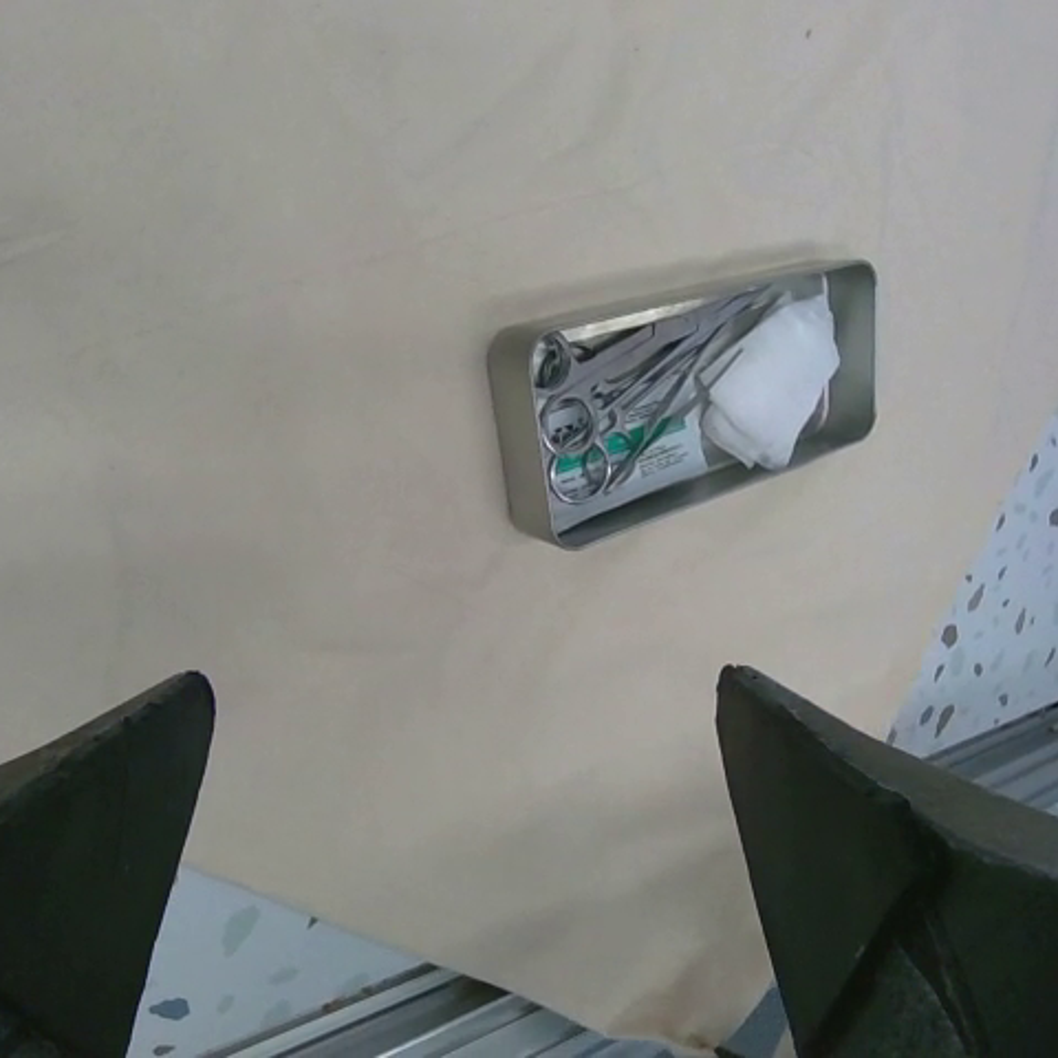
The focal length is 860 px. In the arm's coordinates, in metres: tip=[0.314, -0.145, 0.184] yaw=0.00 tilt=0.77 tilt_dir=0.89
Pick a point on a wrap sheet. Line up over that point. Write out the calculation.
Wrap sheet: pixel (157, 276)
Where the gripper would land: (215, 492)
Error right in the picture ≈ -0.012 m
Error up in the picture ≈ 0.069 m
Picture right, in the arm's axes = (cos(yaw), sin(yaw)) = (cos(0.00), sin(0.00)) = (1.000, 0.000)
Picture up, in the arm's axes = (-sin(yaw), cos(yaw)) = (0.000, 1.000)
Move = error right × picture right + error up × picture up = -0.012 × (1.000, 0.000) + 0.069 × (0.000, 1.000) = (-0.012, 0.069) m
Goal = tip + move = (0.314, -0.145) + (-0.012, 0.069) = (0.302, -0.076) m
Distance to move = √((-0.012)² + 0.069²) = 0.070 m
Already lined up (within 0.02 m)? 0.070 ≥ 0.02, so no
